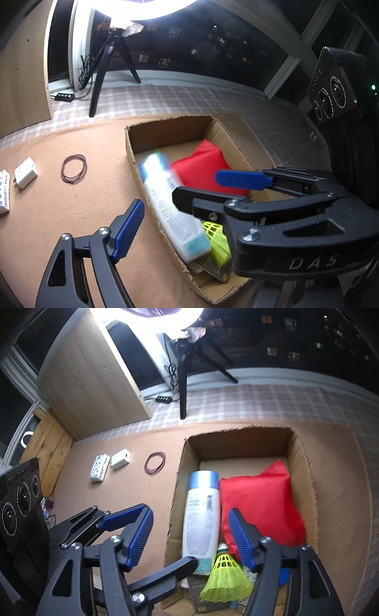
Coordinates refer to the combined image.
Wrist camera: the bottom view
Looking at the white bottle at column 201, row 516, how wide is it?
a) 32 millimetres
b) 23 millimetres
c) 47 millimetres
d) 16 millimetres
c) 47 millimetres
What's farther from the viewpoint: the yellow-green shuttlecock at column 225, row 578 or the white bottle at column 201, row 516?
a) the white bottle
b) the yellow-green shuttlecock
a) the white bottle
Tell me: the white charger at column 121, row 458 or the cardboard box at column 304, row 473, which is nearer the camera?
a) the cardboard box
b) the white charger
a) the cardboard box
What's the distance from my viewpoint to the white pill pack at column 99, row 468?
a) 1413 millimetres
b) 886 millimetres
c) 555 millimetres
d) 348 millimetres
d) 348 millimetres
